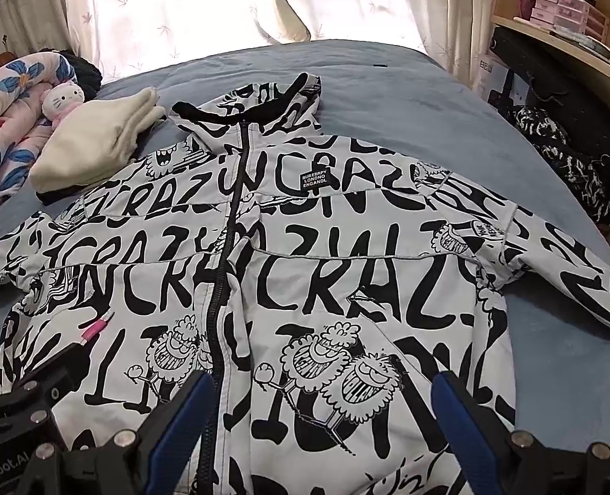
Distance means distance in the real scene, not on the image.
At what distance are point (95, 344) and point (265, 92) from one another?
0.597 m

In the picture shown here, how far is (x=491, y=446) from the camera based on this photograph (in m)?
0.060

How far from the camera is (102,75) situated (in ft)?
3.513

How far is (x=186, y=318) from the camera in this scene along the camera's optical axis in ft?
0.989

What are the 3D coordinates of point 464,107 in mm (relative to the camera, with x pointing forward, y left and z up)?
(626, -370, 347)

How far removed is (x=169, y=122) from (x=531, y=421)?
0.834m

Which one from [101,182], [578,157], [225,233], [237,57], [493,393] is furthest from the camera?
[237,57]

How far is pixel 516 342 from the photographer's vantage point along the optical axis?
238 mm

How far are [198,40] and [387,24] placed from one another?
79.3cm

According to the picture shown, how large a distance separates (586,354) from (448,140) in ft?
1.425

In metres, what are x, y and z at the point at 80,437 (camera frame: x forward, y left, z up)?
(0.185, 0.205, -0.158)

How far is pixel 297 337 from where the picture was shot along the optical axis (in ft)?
0.837

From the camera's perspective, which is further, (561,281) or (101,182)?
(101,182)

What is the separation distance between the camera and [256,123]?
552mm

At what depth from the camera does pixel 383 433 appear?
0.595 feet

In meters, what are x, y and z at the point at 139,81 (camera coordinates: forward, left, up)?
(1.023, 0.675, 0.698)

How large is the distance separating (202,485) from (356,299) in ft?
0.712

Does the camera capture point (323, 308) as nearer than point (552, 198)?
Yes

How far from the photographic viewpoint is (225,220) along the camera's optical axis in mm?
410

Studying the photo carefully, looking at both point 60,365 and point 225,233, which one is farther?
point 225,233

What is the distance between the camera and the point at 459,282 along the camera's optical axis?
28.7 centimetres

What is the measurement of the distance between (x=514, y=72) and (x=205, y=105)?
107.5cm

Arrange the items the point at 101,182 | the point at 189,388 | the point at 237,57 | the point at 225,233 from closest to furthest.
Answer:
1. the point at 189,388
2. the point at 225,233
3. the point at 101,182
4. the point at 237,57
